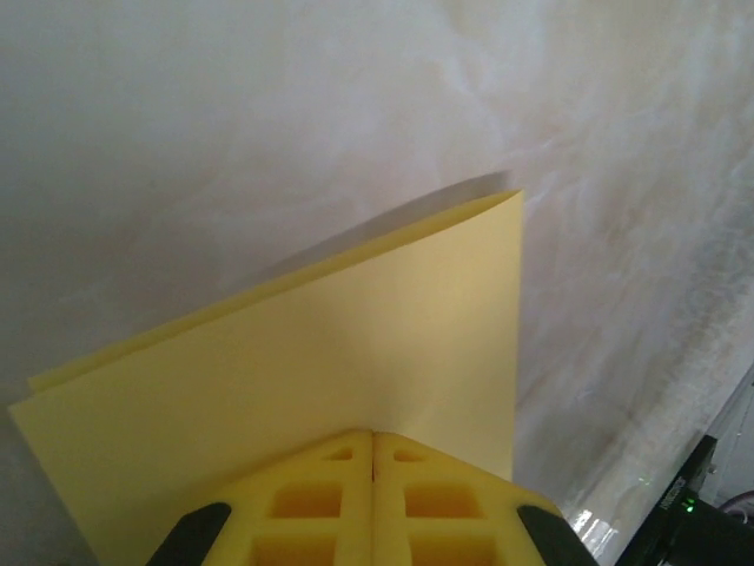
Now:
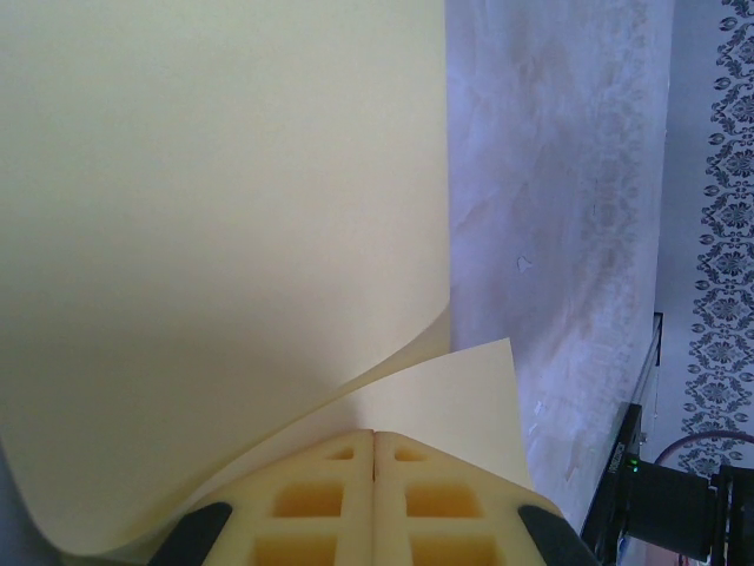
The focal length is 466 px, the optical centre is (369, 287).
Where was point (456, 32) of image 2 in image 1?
[536, 253]
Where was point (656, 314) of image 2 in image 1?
out of view
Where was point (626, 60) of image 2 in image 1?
out of view
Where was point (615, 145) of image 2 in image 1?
[737, 213]
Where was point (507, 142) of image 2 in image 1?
[582, 307]
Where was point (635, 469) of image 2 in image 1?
[690, 509]
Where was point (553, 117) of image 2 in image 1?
[648, 245]
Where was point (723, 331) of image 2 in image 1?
out of view
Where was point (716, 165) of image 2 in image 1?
out of view
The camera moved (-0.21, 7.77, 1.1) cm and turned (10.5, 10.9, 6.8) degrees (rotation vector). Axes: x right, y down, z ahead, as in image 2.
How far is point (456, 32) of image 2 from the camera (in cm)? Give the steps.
In image 1: (536, 253)
Lens distortion: small
Without the rotation = (536, 253) rotated by (-10.5, -10.9, -6.8) degrees = (441, 325)
Shift in y = 325 - 32 = 293 px
Pixels from centre = 325 - 287 = 38 px
Depth = (focal length * move down - pixels from centre * move ahead) / shift = (466 * 7.77 - 38 * 1.1) / 293 = (3620.82 - 41.8) / 293 = 3579.02 / 293 = 12.2 cm
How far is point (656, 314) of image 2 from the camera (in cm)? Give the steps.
In image 1: out of view, so can't triangulate
Estimated depth: about 62.0 cm
